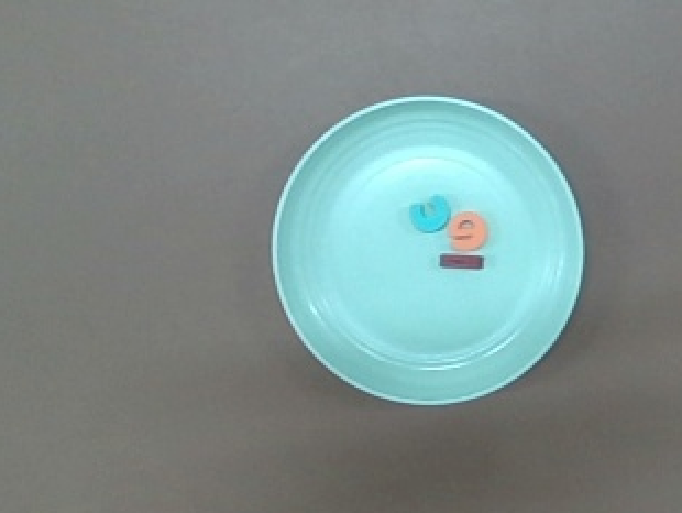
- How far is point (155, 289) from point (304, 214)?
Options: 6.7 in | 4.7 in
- 4.7 in
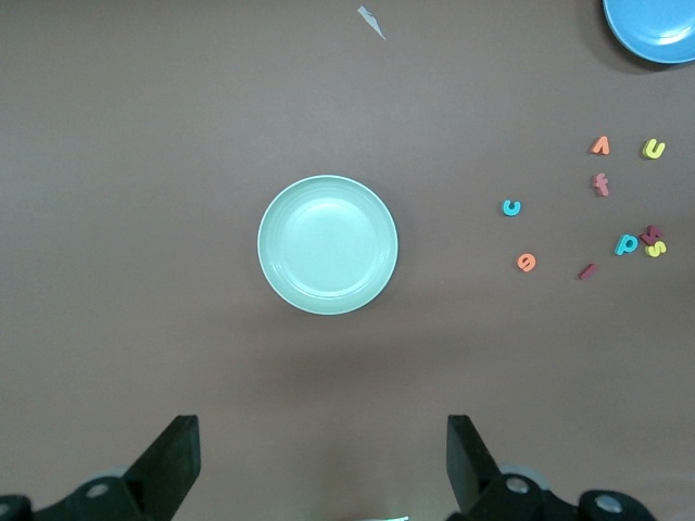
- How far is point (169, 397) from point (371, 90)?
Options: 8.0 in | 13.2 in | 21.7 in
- 21.7 in
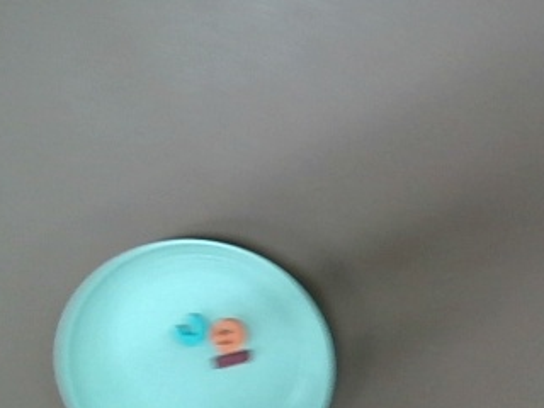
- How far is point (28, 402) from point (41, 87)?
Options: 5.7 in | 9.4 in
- 9.4 in
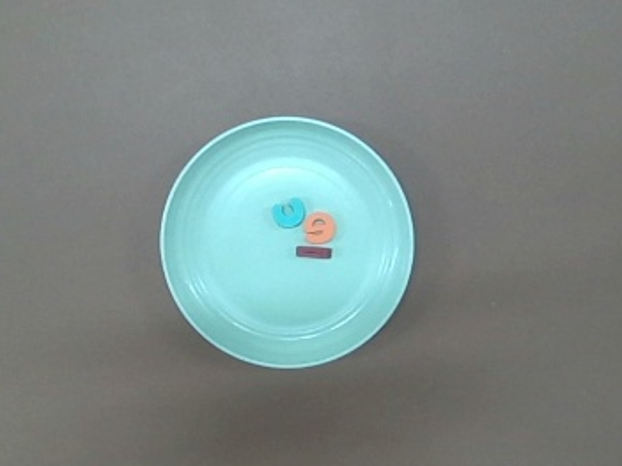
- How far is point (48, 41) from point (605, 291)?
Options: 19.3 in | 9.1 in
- 19.3 in
